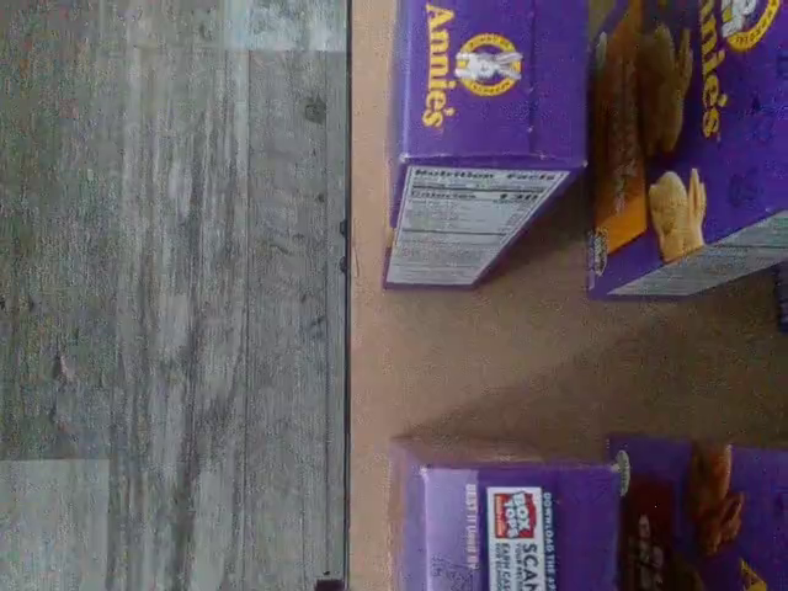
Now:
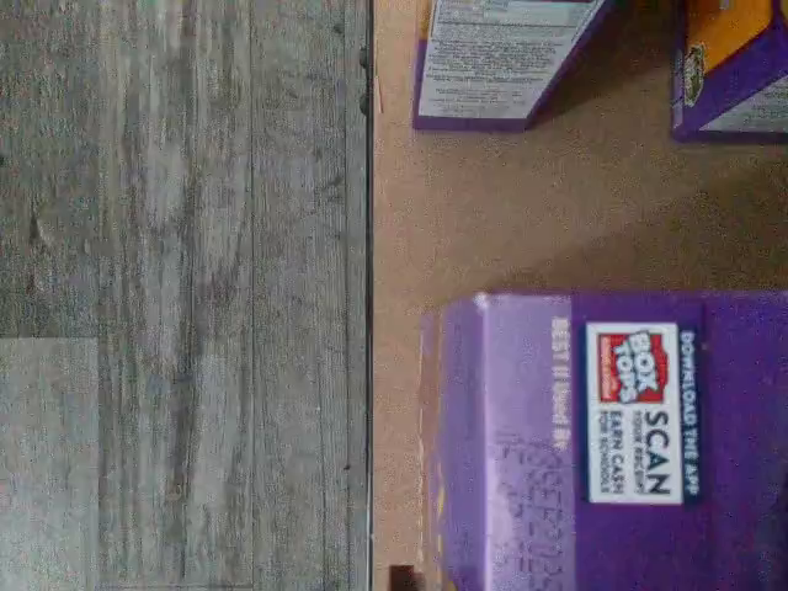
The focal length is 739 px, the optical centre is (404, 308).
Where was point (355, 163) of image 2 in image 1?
[334, 306]
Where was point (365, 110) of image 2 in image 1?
[343, 269]
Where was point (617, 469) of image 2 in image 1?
[506, 581]
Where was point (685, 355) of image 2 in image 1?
[546, 507]
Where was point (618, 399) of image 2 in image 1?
[506, 536]
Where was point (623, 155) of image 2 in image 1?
[551, 310]
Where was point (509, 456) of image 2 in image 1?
[440, 573]
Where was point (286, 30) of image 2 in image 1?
[278, 199]
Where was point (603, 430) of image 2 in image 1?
[498, 556]
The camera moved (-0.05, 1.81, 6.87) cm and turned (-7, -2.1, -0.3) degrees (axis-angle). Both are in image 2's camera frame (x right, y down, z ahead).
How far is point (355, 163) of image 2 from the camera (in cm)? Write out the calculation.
Match in image 1: (334, 306)
Lens distortion: small
Without the rotation = (334, 306) rotated by (7, 2.1, 0.3) degrees = (361, 215)
Disparity in y = 215 - 163 = 52 px
Pixels from centre = 215 - 308 = -93 px
Depth = (focal length * move down - pixels from centre * move ahead) / disparity = (739 * 1.81 - (-93) * 6.87) / 52 = (1337.59 - (-638.91)) / 52 = 1976.5 / 52 = 38.0 cm
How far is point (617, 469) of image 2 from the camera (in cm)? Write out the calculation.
Match in image 1: (506, 581)
Lens distortion: small
Without the rotation = (506, 581) rotated by (7, 2.1, 0.3) degrees = (528, 484)
Disparity in x = 528 - 617 = -89 px
Pixels from centre = 528 - 404 = 124 px
Depth = (focal length * move right - pixels from centre * move ahead) / disparity = (739 * (-0.05) - 124 * 6.87) / (-89) = (-36.95 - 851.88) / (-89) = -888.83 / (-89) = 10.0 cm
